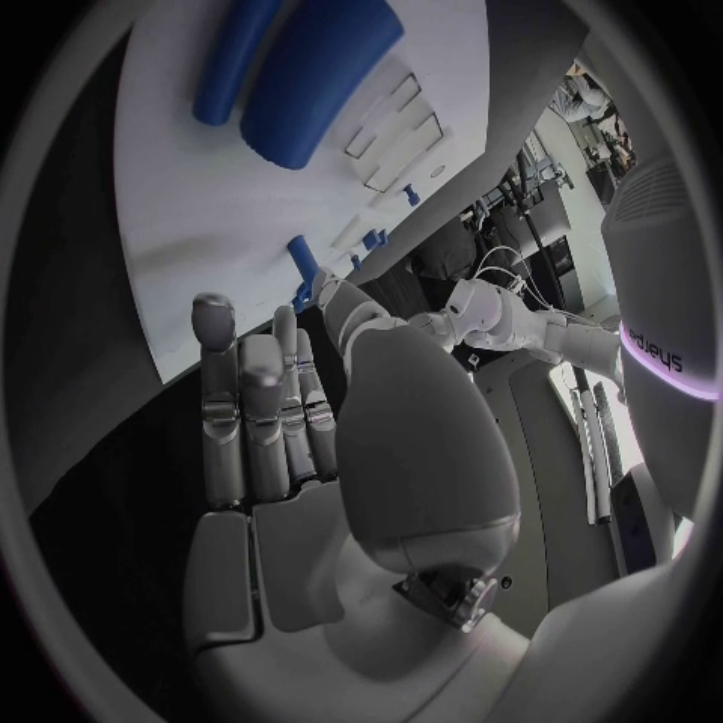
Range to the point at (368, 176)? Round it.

~12 cm

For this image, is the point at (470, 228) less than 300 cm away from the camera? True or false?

true

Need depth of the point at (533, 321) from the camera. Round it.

~38 cm

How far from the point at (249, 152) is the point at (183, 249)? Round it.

~6 cm

